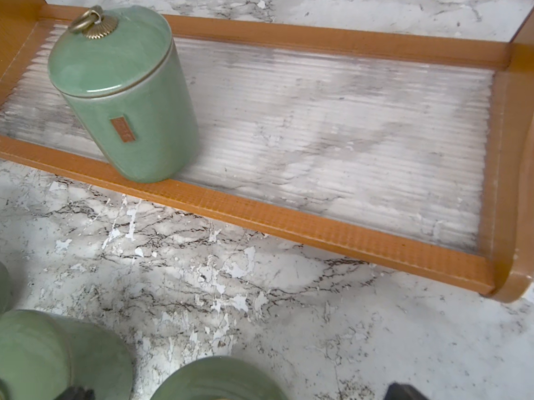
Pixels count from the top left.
Give me the width of the straddled green canister at (114, 69), please. Use centimetres. -> My estimate is 7.1 centimetres.
Based on this photo, what's the distance between the sage green tea canister at (31, 353) and the straddled green canister at (114, 69)? Use centimetres. -> Close to 14.6 centimetres.
Checking: how far is the straddled green canister at (114, 69) from my camera right now? Use centimetres. -> Somewhere near 17.5 centimetres.
